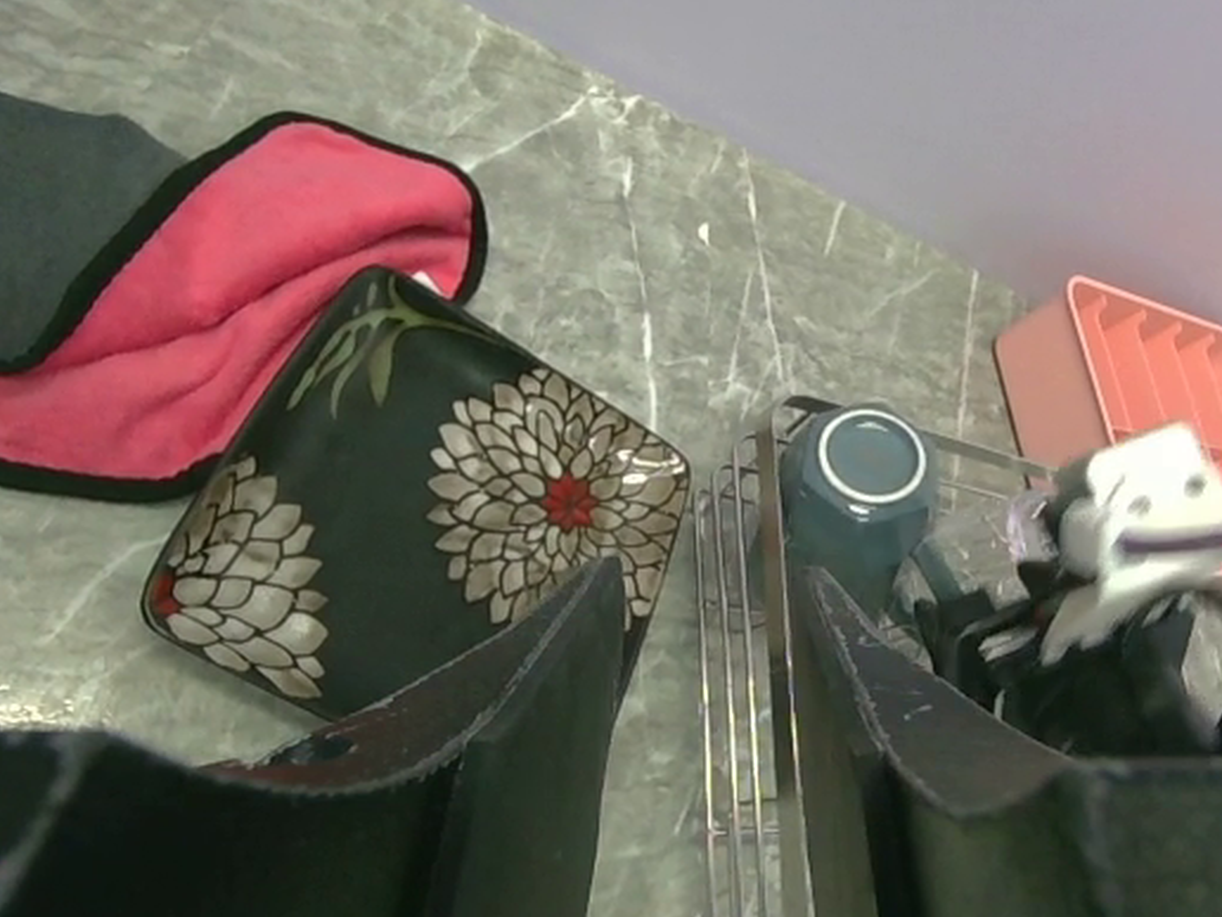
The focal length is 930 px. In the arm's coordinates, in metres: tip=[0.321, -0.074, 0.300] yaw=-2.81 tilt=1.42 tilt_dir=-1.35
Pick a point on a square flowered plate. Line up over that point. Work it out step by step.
Square flowered plate: at (422, 477)
Going straight down, the gripper lands at: (284, 798)
Gap right in the image ≈ 0.023 m
Gap up in the image ≈ 0.140 m
Image right, in the arm's axes = (cos(yaw), sin(yaw)) = (cos(-2.81), sin(-2.81)) = (-0.946, -0.326)
Image up, in the arm's axes = (-sin(yaw), cos(yaw)) = (0.326, -0.946)
Move = gap right · image right + gap up · image up = 0.023 · (-0.946, -0.326) + 0.140 · (0.326, -0.946) = (0.024, -0.140) m
New position = tip + move = (0.321, -0.074) + (0.024, -0.140) = (0.345, -0.214) m
Distance to move = √(0.024² + (-0.140)²) = 0.142 m
Lined up to begin with (within 0.02 m)? 0.142 ≥ 0.02, so no
